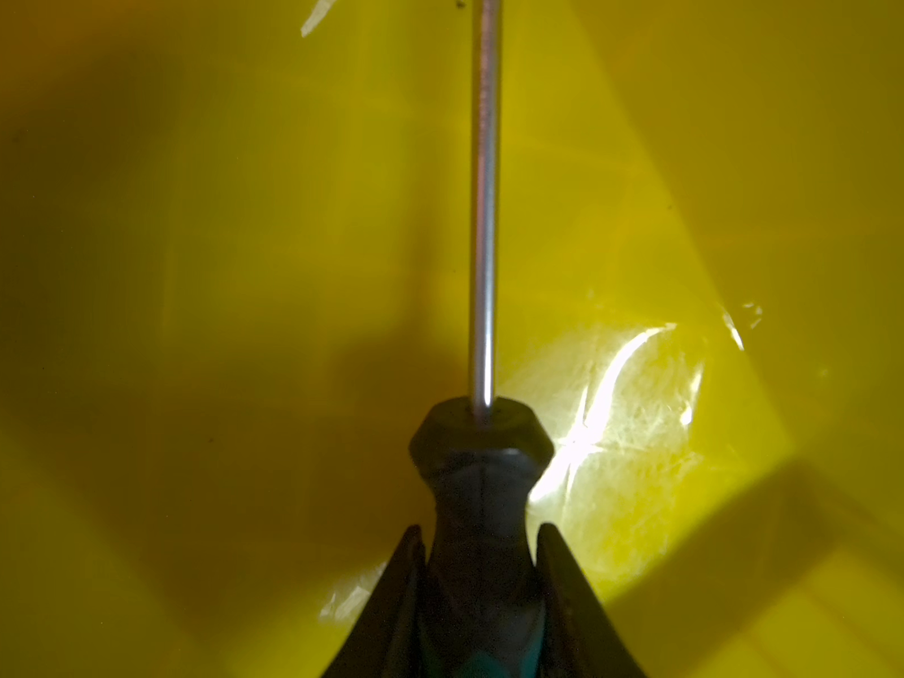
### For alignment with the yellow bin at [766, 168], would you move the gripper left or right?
Right, that's it.

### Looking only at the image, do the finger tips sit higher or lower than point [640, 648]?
In the image, the finger tips appear higher than point [640, 648].

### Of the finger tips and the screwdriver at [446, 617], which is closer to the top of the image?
The finger tips are closer to the top edge than the screwdriver at [446, 617].

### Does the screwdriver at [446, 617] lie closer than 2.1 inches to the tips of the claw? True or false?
True

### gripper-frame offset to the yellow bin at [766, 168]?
It's 2.1 inches right, 3.2 inches up and 0.5 inches forward.

